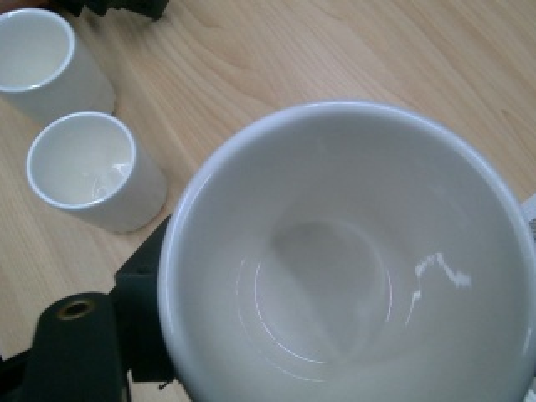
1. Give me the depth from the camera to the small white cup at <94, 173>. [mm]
256 mm.
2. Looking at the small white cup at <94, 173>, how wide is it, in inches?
2.3 in.
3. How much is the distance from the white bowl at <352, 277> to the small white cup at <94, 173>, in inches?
8.9 in.
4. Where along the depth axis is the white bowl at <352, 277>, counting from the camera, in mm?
101 mm.
